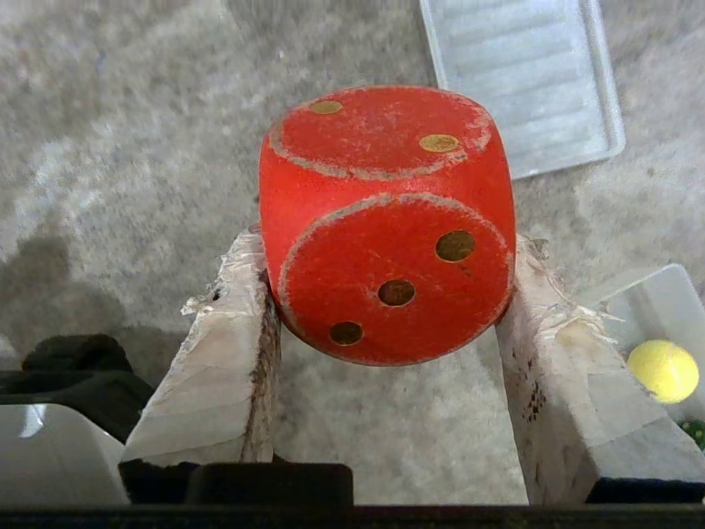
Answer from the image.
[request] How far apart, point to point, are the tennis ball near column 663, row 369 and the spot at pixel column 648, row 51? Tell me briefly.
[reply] I'd say 34.5 centimetres.
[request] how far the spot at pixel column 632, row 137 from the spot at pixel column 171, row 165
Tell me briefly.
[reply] Just about 52.6 centimetres.
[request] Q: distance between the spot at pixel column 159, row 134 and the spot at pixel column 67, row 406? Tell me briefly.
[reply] Straight line: 34.2 centimetres.
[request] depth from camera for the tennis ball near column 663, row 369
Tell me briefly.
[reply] 49.2 centimetres from the camera.
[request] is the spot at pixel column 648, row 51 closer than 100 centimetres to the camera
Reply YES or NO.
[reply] YES
